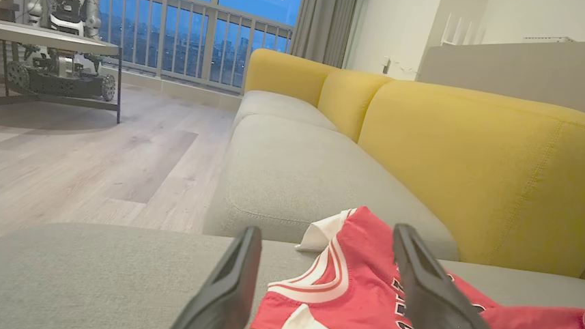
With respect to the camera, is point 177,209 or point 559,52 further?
point 177,209

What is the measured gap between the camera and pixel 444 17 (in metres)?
1.665

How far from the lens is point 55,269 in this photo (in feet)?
1.148

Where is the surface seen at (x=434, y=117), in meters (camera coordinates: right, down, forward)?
(0.437, -0.147, 1.007)

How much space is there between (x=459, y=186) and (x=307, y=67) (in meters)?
1.918

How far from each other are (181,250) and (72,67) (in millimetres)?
2475

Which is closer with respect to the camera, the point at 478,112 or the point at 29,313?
the point at 29,313

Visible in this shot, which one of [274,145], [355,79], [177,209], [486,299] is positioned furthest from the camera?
[355,79]

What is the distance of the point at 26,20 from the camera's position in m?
2.372

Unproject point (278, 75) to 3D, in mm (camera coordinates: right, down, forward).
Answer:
(-102, -666, 2563)

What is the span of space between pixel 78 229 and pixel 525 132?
2.644 ft

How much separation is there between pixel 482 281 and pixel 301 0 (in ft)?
10.479

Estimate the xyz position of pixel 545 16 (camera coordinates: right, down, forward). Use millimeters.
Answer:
(1022, -605, 1275)

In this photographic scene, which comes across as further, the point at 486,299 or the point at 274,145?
the point at 274,145

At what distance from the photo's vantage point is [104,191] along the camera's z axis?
4.138 ft

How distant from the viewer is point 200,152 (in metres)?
1.870

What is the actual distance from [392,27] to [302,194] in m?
1.894

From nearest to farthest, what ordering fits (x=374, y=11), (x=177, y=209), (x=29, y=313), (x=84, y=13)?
1. (x=29, y=313)
2. (x=177, y=209)
3. (x=84, y=13)
4. (x=374, y=11)

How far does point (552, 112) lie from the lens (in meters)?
0.659

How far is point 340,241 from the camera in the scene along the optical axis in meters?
0.398

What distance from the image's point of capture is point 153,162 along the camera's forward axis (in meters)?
1.601

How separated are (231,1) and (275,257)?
3405 millimetres

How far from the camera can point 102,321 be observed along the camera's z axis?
0.289 meters
